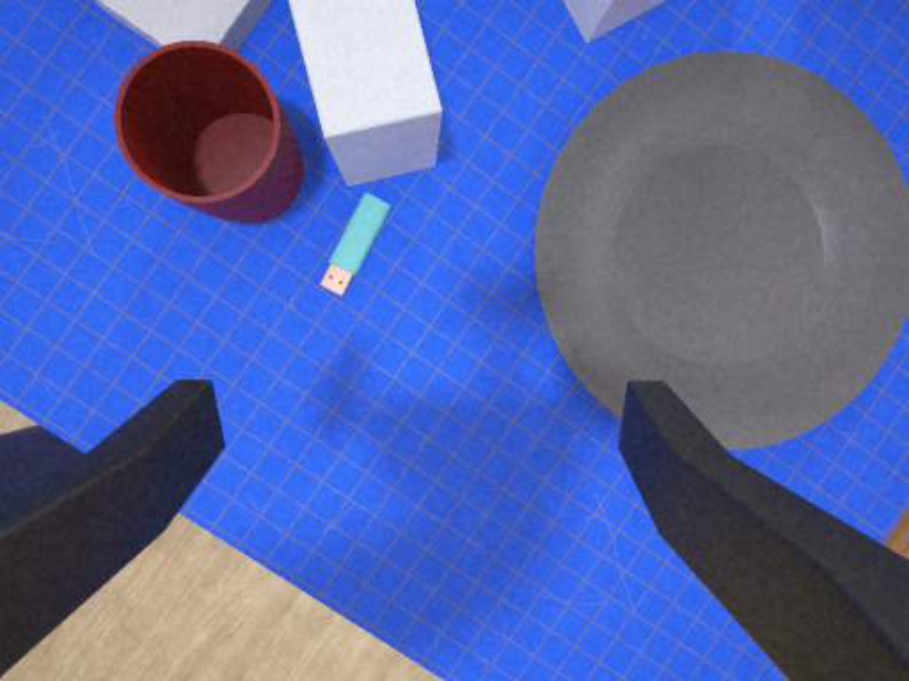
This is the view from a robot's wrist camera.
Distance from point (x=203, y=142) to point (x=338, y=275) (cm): 9.1 cm
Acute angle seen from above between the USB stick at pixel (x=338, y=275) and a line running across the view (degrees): 63 deg
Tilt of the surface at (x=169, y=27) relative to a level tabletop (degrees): 0 deg
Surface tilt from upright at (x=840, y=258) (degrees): 68 deg
